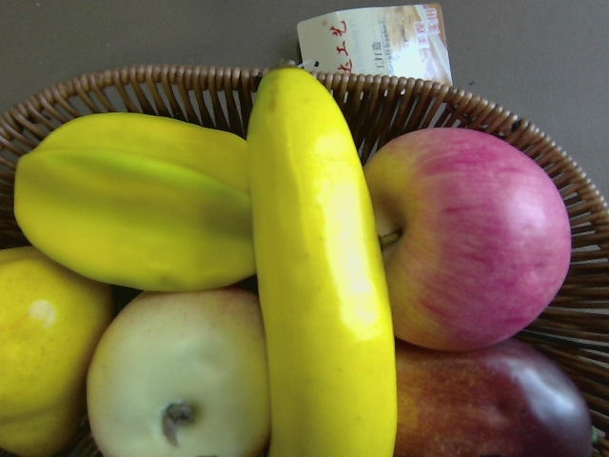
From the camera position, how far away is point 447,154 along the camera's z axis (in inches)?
5.67

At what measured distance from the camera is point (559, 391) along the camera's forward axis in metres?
0.167

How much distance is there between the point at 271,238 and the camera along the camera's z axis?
0.130 meters

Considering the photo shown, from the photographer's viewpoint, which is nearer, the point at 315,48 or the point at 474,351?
the point at 474,351

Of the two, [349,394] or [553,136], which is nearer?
[349,394]

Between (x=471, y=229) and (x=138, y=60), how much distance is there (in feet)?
0.592

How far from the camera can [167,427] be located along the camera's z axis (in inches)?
5.79

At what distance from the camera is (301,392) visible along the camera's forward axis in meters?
0.125

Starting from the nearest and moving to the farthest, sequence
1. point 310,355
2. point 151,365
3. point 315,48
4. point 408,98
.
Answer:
point 310,355
point 151,365
point 408,98
point 315,48

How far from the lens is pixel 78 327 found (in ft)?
0.524

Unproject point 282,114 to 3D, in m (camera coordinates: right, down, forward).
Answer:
(-0.007, -0.035, 0.136)

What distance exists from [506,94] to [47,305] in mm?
222

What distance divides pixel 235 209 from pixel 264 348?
0.050 meters

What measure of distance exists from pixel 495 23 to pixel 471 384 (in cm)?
17.1

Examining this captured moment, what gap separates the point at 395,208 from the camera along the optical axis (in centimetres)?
15.1

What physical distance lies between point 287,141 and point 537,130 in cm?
10.7

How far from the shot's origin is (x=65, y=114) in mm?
186

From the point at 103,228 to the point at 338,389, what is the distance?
97mm

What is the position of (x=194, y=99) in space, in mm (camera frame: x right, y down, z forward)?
(-48, -55, 188)

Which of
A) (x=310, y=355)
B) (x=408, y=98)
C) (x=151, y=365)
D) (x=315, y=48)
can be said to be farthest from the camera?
(x=315, y=48)

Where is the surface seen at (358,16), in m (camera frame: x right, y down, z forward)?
(0.025, -0.100, 0.208)

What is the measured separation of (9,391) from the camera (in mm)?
150

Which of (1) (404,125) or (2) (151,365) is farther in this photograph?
(1) (404,125)
